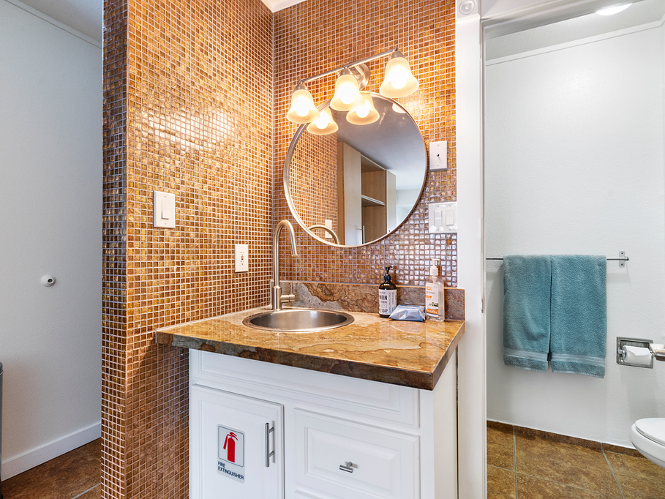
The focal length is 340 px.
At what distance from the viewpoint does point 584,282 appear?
196 centimetres

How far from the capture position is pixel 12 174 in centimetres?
182

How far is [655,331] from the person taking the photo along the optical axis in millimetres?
1858

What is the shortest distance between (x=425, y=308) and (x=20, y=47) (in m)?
2.46

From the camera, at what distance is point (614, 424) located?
194 cm

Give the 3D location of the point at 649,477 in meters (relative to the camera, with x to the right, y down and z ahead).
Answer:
(1.64, 1.18, 1.71)

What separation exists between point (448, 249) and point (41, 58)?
2407 mm

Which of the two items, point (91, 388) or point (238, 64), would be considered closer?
point (238, 64)

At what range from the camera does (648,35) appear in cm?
188

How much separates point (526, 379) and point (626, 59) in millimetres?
2026

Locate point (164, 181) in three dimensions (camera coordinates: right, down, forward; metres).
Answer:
(-0.58, -0.24, 1.21)

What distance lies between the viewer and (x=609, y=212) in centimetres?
198

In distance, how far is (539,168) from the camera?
2.15 metres

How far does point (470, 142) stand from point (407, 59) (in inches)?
18.5

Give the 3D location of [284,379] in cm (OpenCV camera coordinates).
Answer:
(-14, 39, 102)

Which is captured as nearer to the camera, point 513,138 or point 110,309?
point 110,309

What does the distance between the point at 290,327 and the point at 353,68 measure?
1.20m

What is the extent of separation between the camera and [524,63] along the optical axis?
2182 mm

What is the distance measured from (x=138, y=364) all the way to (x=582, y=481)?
2.16 m

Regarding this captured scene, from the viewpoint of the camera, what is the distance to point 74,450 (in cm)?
203

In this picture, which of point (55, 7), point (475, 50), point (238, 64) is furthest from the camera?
point (55, 7)

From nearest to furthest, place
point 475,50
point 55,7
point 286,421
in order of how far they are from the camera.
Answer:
point 286,421
point 475,50
point 55,7

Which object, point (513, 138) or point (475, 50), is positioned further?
point (513, 138)
